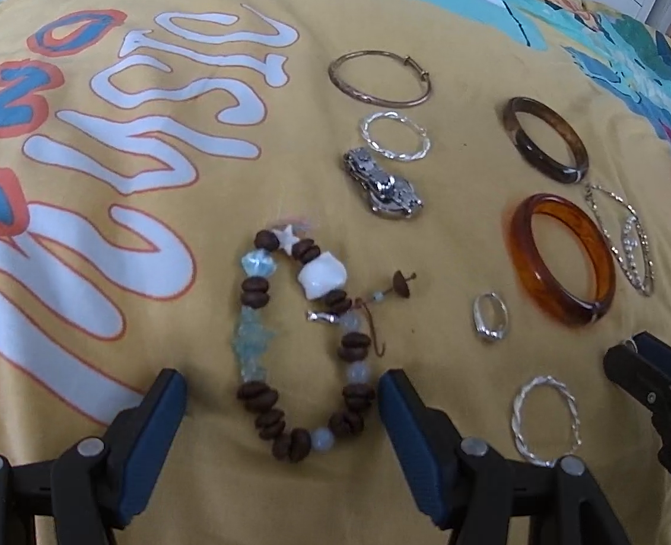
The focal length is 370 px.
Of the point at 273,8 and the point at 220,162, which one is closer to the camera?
the point at 220,162

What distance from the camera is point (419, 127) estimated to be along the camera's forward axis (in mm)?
197

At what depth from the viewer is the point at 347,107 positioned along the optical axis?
19.5cm

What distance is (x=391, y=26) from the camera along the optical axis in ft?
0.84

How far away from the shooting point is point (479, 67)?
24.6 cm

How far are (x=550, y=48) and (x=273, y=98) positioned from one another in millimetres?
393

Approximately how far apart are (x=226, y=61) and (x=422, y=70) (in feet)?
0.44

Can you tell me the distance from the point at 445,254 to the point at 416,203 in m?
0.03

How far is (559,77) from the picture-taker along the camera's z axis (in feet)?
0.93

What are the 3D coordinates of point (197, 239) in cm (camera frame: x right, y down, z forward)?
(-4.9, -1.2, 12.4)

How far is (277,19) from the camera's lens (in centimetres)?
22.5

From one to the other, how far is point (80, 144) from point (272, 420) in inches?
5.84

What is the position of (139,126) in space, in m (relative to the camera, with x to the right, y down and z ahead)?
(-0.091, -0.071, 0.145)

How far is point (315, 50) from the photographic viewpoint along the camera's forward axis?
21.8cm

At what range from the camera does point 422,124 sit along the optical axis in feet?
0.65

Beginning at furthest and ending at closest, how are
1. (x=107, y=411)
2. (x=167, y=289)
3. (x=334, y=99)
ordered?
(x=334, y=99), (x=167, y=289), (x=107, y=411)

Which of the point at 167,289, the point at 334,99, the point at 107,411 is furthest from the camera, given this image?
the point at 334,99

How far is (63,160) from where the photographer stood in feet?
0.41

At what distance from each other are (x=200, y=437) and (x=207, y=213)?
3.18 inches

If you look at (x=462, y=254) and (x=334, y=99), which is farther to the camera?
(x=334, y=99)

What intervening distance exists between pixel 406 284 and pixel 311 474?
0.251 feet

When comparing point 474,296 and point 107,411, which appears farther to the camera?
point 474,296

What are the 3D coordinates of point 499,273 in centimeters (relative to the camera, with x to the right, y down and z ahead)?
(7.5, 0.0, 15.4)
